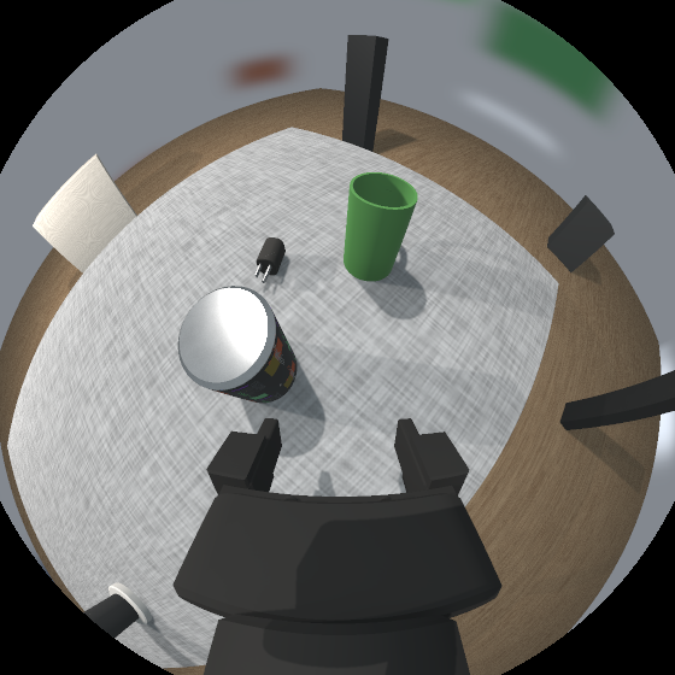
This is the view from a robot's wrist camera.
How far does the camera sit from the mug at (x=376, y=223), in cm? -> 19 centimeters
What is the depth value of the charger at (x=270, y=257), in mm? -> 252 millimeters
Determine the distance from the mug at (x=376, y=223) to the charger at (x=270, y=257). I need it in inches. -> 5 inches
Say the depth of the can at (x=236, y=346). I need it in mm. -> 134 millimeters
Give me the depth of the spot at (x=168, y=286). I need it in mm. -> 274 millimeters
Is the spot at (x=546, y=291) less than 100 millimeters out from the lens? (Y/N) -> N
